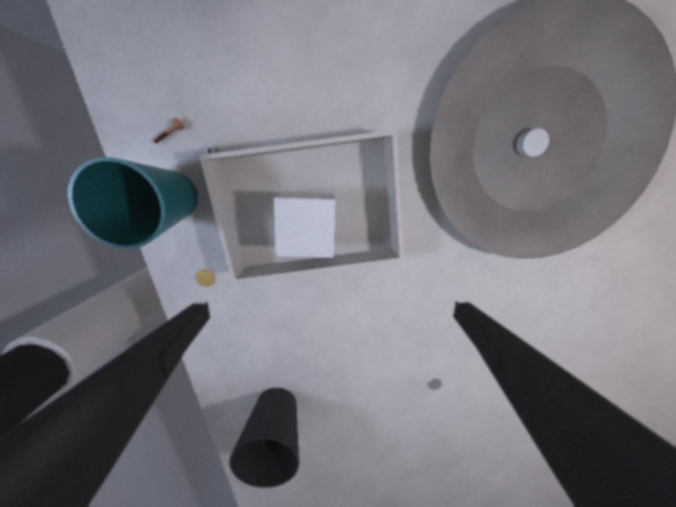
Q1. what's the real distance the block at (304, 225) to the spot at pixel (398, 442)
In centimetres, please.
A1. Estimated: 40.0 centimetres.

Q2. distance camera the tray at (308, 172)
In centimetres, please.
A2. Looks like 31.6 centimetres.

Q3. camera to the coin at (205, 277) distance pls
In centimetres, please.
A3. About 35.0 centimetres.

Q4. Estimate the distance from the camera to the cup at (128, 201). In centimetres, please.
A4. About 28.6 centimetres from the camera.

Q5. Tell me the distance from the viewpoint to the bolt at (169, 130). In centimetres, please.
A5. Its depth is about 29.3 centimetres.

Q6. Please report the distance between the lens and the cap at (532, 143). In centimetres, please.
A6. It's about 30.5 centimetres away.

